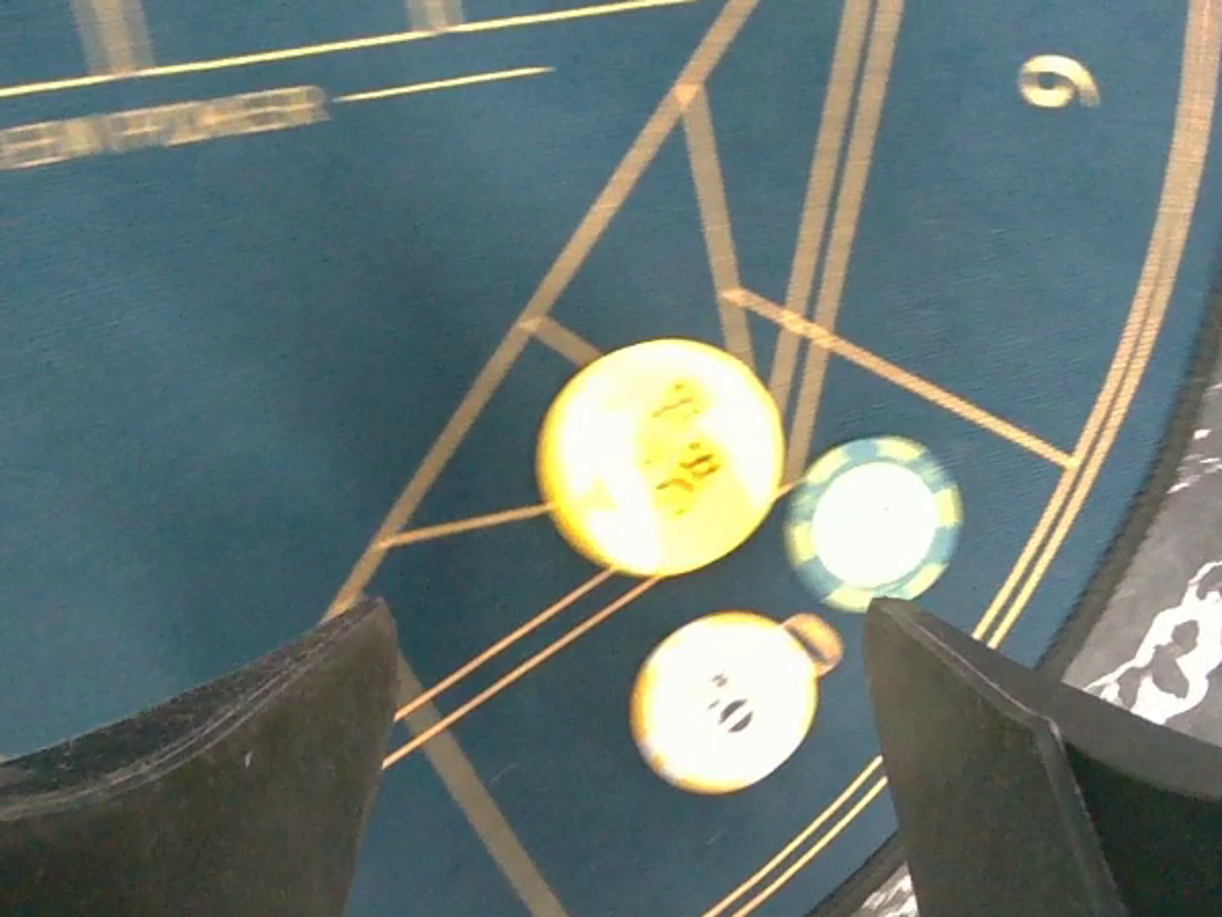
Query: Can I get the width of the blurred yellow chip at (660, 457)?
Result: 0.054 metres.
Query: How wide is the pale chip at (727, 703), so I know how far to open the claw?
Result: 0.045 metres.
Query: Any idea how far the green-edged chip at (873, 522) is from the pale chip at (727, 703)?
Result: 0.053 metres.
